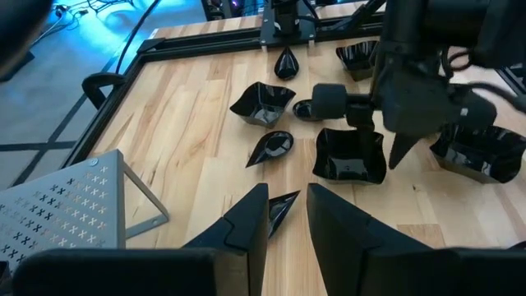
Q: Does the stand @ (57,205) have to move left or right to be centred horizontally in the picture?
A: right
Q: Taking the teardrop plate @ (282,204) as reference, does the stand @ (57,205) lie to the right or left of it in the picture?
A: left
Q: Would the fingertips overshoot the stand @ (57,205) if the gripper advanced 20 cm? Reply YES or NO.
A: YES
